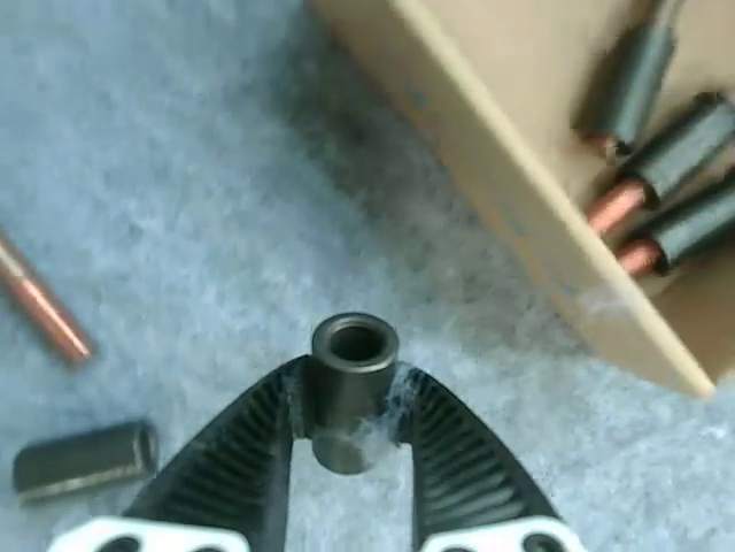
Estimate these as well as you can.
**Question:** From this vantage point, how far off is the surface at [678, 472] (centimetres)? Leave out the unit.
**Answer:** 18.6

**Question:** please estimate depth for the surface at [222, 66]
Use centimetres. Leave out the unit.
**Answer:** 15.5

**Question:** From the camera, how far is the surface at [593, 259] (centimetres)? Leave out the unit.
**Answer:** 12.5

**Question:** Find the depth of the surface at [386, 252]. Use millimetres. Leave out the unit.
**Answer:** 166

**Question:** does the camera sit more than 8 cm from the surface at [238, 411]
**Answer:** Yes.

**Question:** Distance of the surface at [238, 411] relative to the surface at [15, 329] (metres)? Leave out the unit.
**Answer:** 0.094

